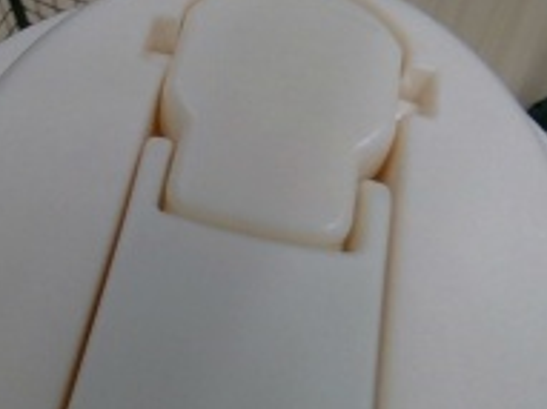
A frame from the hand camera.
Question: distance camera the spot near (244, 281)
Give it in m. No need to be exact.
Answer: 0.06 m.

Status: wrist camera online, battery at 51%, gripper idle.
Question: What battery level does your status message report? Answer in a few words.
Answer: Battery at 51%

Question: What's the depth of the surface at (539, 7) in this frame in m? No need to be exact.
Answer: 0.51 m.

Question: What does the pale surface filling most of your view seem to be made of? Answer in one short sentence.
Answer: It seems to be made of smooth, hard plastic.

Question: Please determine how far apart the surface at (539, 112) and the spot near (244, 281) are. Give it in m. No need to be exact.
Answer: 0.39 m.

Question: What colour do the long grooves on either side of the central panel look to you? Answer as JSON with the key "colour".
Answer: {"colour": "brown"}

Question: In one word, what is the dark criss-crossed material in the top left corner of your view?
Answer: Mesh

